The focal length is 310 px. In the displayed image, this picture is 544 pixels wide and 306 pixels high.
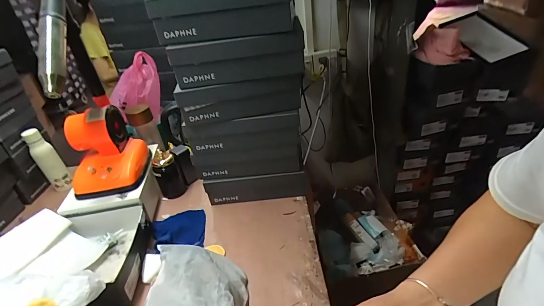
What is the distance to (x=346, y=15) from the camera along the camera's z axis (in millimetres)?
1060

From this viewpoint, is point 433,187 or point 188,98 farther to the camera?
point 433,187

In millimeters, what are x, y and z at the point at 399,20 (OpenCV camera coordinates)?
(437, -456, 1061)

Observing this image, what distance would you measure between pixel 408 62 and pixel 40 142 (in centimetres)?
130.8

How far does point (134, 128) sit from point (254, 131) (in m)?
0.486

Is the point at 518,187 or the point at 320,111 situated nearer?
the point at 518,187

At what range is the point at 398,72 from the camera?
1.163 meters

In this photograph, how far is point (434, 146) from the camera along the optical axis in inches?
49.29

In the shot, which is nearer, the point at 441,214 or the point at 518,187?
the point at 518,187

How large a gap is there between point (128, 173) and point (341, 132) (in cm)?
79.7

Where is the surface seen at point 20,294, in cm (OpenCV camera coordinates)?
(-44.8, 25.2, 55.2)

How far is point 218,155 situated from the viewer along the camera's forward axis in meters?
0.840

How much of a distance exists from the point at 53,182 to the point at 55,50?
1.802ft

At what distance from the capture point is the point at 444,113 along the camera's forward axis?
46.44 inches

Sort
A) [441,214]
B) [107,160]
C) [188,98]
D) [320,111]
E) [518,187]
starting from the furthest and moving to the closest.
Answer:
[441,214], [320,111], [107,160], [188,98], [518,187]

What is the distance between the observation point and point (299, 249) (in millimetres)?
762

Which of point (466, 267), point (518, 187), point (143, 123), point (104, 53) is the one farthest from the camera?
point (104, 53)

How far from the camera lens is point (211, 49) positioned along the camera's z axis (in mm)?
683

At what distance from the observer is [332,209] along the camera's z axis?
4.268ft

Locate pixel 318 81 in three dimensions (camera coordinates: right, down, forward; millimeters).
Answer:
(163, -248, 1082)

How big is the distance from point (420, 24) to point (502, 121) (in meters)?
0.494

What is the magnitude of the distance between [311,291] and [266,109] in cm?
43.8

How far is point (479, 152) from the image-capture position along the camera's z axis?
1.301m
